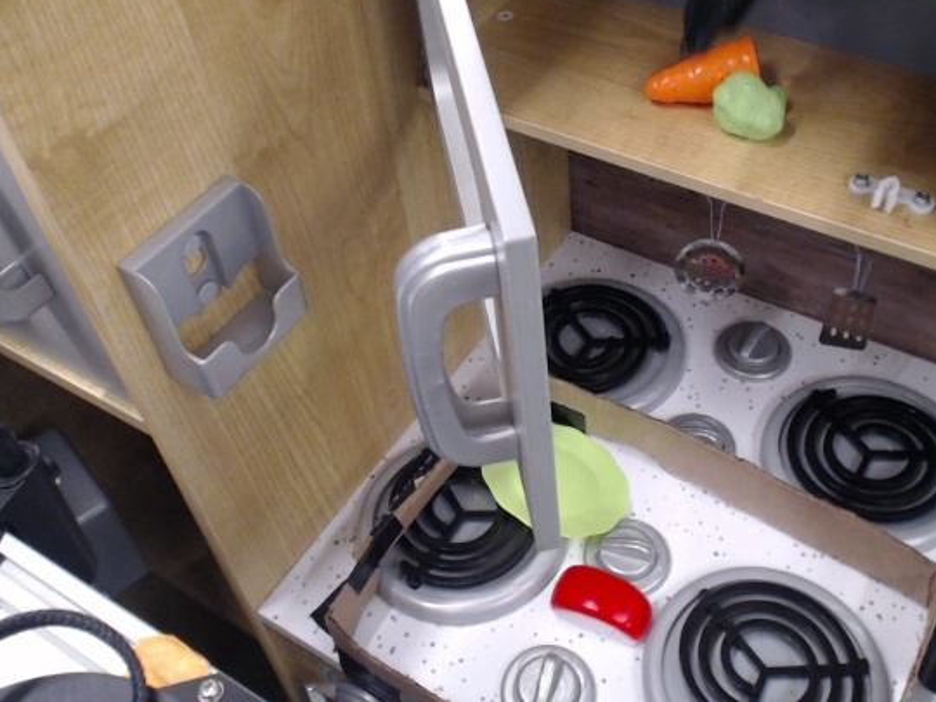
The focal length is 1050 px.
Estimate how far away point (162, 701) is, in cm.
27.6
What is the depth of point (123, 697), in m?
0.28
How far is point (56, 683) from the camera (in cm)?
28.1
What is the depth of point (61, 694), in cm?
27.9
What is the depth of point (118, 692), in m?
0.28
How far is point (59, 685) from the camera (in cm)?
28.1
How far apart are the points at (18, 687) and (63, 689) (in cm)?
1.3
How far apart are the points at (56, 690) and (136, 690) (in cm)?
2.2
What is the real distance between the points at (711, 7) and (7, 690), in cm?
29.5
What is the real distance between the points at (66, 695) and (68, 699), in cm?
0.1
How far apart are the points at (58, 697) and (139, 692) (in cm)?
2.2
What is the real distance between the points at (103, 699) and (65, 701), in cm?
1.0
